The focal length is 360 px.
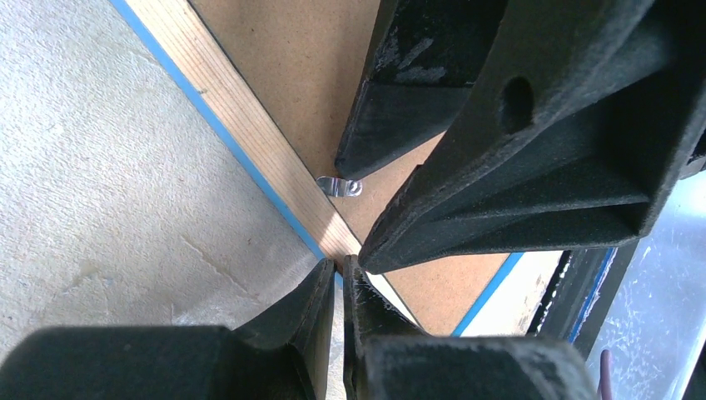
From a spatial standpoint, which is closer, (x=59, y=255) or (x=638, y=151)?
(x=638, y=151)

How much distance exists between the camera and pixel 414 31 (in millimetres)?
101

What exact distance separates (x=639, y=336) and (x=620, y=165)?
472 mm

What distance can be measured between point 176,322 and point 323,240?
64 mm

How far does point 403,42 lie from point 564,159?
0.054 metres

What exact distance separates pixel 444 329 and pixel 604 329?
26.3 centimetres

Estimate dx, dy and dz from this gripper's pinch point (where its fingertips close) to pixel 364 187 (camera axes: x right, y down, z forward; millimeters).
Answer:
(10, -32, 10)

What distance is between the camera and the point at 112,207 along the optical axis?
117mm

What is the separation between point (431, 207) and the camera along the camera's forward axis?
87 millimetres

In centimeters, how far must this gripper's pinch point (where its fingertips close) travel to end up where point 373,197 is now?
3.4

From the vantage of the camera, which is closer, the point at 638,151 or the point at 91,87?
the point at 638,151

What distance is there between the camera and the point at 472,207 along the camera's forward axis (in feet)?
0.300

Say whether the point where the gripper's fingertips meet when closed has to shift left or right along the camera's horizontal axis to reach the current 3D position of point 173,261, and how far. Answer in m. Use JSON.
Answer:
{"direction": "left", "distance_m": 0.060}

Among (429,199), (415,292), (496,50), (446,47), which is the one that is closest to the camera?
(496,50)

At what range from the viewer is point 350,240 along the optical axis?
0.510ft

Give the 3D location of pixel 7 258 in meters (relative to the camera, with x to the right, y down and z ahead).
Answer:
(-0.104, 0.016, 0.105)

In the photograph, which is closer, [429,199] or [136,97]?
[429,199]

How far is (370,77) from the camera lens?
0.365ft

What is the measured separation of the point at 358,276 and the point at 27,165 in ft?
0.339

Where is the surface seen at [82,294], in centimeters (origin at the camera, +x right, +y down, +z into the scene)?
(-9.1, 3.0, 11.7)

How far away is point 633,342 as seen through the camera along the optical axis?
42.0 cm

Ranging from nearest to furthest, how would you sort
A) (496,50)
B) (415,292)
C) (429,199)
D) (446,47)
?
(496,50) → (429,199) → (446,47) → (415,292)

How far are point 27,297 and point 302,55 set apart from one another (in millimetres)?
118

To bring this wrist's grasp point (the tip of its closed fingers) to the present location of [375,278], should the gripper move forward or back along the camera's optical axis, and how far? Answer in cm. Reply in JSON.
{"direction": "forward", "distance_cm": 2.2}

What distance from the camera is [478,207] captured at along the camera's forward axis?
0.299 ft

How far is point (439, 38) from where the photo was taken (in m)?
0.104

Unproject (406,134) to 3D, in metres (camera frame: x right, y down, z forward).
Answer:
(0.018, -0.026, 0.133)
